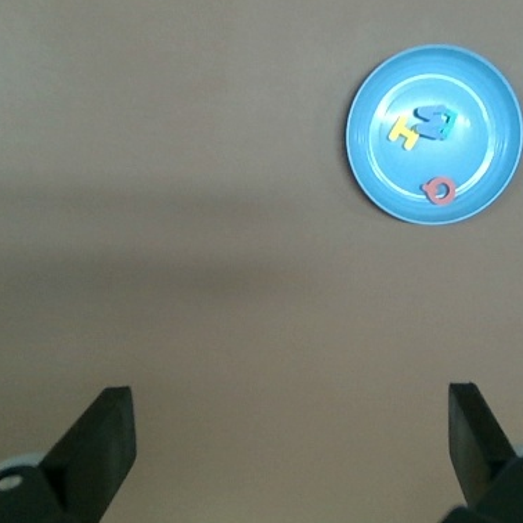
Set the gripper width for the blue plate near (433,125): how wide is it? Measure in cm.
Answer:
19.7 centimetres or so.
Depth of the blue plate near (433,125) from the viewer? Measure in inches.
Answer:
It's 23.9 inches away.
